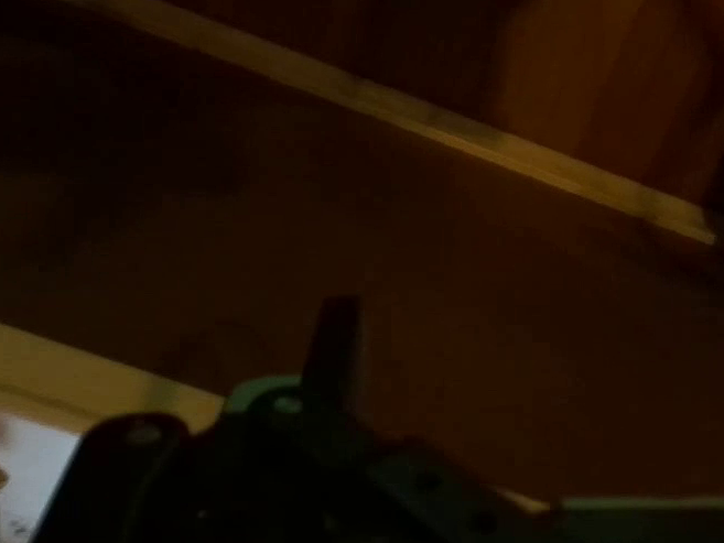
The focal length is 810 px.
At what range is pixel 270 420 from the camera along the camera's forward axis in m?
0.12

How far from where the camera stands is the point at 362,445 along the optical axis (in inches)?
4.21

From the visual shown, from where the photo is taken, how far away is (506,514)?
8.8 centimetres

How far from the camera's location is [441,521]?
8.7 cm

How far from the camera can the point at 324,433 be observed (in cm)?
11.2
